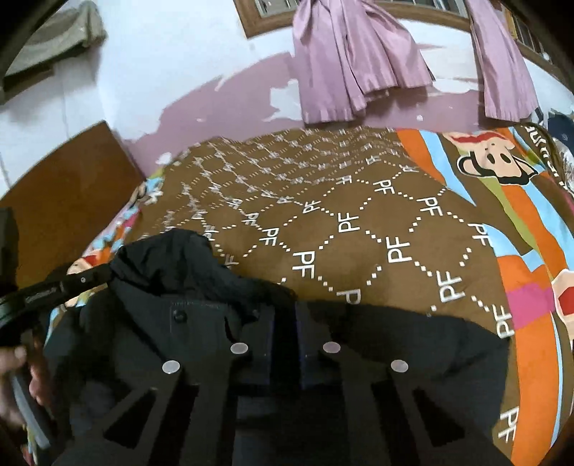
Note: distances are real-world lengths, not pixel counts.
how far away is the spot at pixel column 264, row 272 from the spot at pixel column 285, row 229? Measured point to point, the spot at pixel column 285, row 229 and the spot at pixel column 264, row 272 are 0.066 meters apart.
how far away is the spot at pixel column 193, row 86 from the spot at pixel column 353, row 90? Measured point to point, the spot at pixel column 353, row 90 and the spot at pixel column 193, row 86 are 0.638 meters apart.
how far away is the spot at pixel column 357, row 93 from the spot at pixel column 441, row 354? Measured point to point, the spot at pixel column 441, row 354 and the spot at pixel column 357, row 93 are 0.695 meters apart.
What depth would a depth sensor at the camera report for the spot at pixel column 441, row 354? Looking through the camera, the spot at pixel column 441, row 354 is about 0.105 meters away.
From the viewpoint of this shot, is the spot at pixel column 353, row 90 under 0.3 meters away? No
